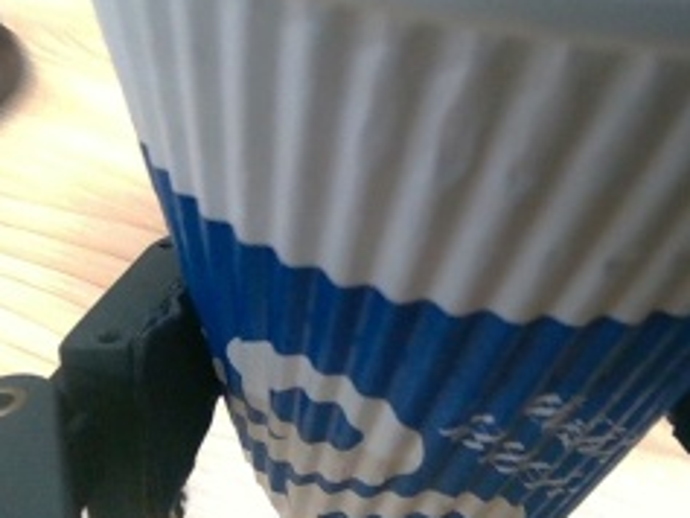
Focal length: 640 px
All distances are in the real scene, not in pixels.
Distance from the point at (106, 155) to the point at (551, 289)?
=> 21.6 centimetres
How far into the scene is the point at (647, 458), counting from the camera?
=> 14.1 centimetres
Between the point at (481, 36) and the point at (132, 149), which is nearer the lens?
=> the point at (481, 36)
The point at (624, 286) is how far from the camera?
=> 4.6 centimetres
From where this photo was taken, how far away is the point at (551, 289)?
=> 4.6 centimetres
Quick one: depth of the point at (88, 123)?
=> 24.7 centimetres
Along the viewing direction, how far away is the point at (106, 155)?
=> 23.2 centimetres
